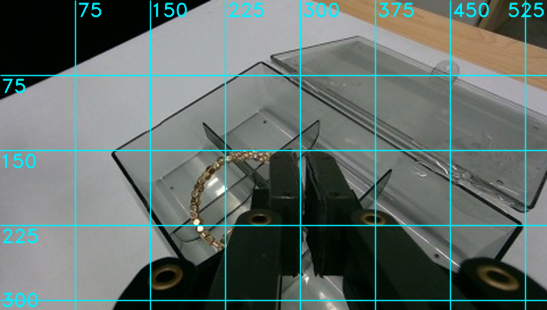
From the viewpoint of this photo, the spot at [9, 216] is 0.208 m away.
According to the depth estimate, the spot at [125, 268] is 0.176 m from the camera.
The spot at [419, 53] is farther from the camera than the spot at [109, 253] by 0.085 m.
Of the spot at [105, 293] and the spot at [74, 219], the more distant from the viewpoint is the spot at [74, 219].
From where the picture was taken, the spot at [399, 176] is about 0.170 m away.
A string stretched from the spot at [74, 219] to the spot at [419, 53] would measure 0.317 m.
